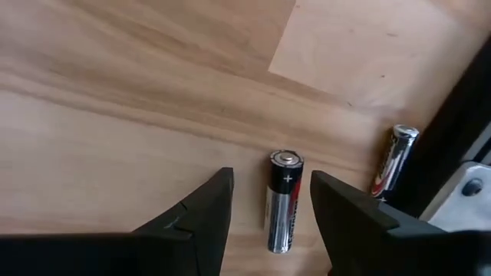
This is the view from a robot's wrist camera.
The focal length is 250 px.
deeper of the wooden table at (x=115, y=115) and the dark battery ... The dark battery
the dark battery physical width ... 0.5 inches
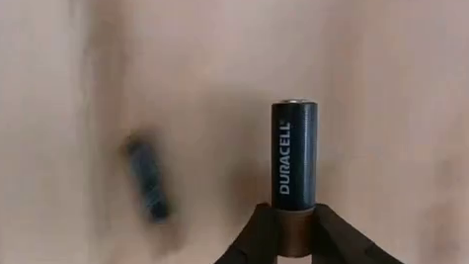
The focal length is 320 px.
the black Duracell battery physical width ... 0.5 inches
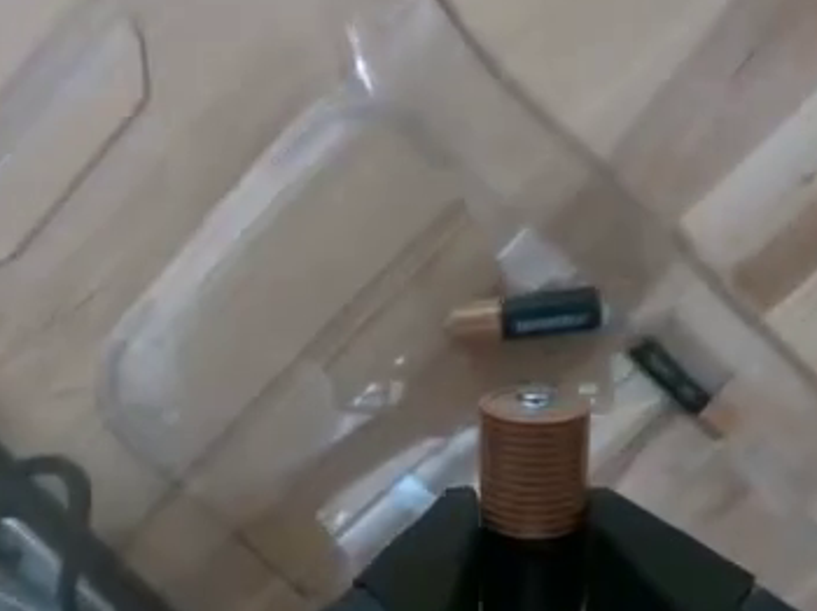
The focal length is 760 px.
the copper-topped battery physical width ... 0.5 inches
